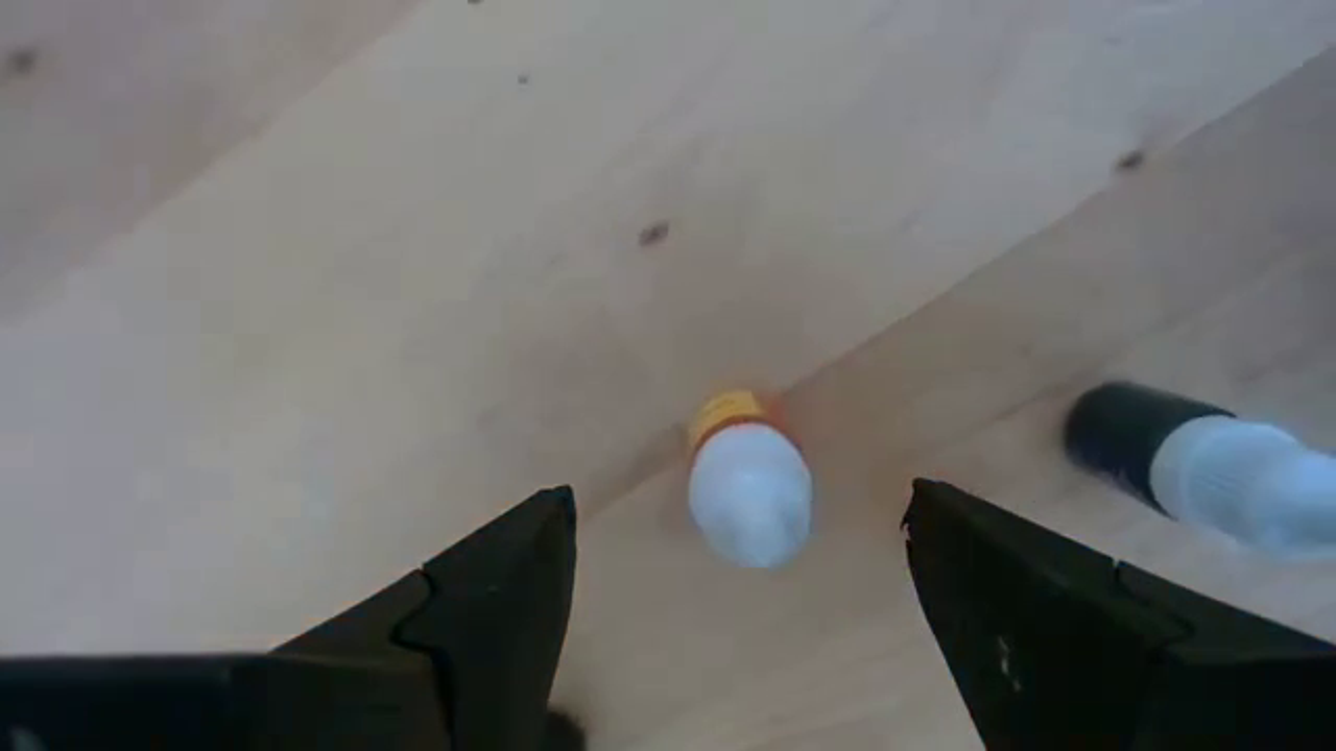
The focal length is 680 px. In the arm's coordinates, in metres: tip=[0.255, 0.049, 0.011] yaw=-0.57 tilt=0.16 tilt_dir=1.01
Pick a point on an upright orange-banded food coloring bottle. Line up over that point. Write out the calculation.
Upright orange-banded food coloring bottle: at (744, 485)
Where the gripper would land: (736, 500)
Gap right in the image: about -0.001 m
Gap up in the image: about 0.010 m
Image right, in the arm's axes = (cos(yaw), sin(yaw)) = (cos(-0.57), sin(-0.57)) = (0.842, -0.540)
Image up, in the arm's axes = (-sin(yaw), cos(yaw)) = (0.540, 0.842)
Move = gap right * image right + gap up * image up = -0.001 * (0.842, -0.540) + 0.010 * (0.540, 0.842) = (0.005, 0.009) m
New position = tip + move = (0.255, 0.049) + (0.005, 0.009) = (0.260, 0.058) m
Distance to move = sqrt(0.005^2 + 0.009^2) = 0.010 m
Lined up before the move (within 0.02 m)? 0.010 < 0.02, so yes
